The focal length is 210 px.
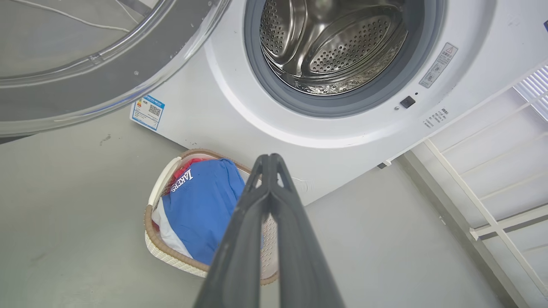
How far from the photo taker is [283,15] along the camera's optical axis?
69.3cm

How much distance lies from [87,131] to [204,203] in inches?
14.68

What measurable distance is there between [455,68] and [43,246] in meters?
0.83

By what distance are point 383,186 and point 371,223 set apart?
1.168ft

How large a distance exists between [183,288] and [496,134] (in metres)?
1.88

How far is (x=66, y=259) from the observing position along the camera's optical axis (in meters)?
0.37

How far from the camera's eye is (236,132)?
21.42 inches

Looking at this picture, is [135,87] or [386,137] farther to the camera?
[386,137]

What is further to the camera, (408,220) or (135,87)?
(408,220)

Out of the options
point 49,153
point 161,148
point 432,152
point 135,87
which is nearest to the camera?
point 135,87

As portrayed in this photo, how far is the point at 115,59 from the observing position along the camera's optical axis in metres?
0.25

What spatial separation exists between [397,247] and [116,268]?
108.8cm

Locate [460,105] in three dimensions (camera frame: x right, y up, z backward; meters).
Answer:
(0.382, 0.086, -0.409)

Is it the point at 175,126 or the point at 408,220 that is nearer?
the point at 175,126

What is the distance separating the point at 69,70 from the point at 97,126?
39.6 cm

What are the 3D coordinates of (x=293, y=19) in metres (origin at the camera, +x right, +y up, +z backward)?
(0.073, 0.432, -0.696)

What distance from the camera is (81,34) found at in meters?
0.69

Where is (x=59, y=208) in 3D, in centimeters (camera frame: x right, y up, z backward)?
(-42.8, -12.2, -40.5)

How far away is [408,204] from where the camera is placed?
127.5cm

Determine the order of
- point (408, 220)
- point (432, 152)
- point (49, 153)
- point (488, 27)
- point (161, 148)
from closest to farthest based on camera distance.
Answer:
1. point (488, 27)
2. point (49, 153)
3. point (161, 148)
4. point (408, 220)
5. point (432, 152)

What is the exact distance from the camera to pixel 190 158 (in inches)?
19.01

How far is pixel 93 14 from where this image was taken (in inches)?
30.41

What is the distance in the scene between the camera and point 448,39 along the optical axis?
35.1 cm
